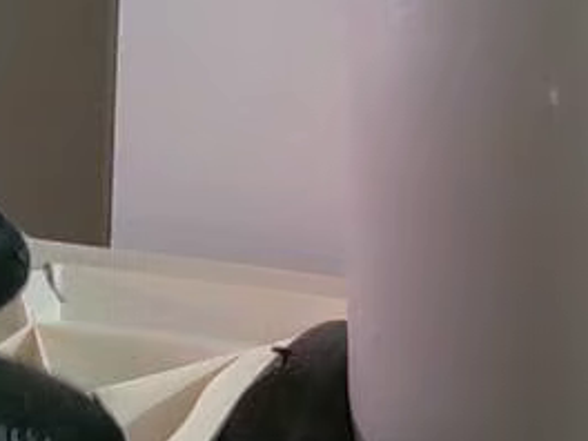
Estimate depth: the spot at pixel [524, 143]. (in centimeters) 5.6 centimeters.
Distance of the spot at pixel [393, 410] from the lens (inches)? 2.5 inches.
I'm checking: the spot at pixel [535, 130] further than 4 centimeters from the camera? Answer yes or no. Yes.
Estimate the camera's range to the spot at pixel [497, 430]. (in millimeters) 58 millimeters.
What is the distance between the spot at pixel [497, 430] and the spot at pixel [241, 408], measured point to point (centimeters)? 2.2 centimeters.
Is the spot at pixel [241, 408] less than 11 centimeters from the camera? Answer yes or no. Yes.
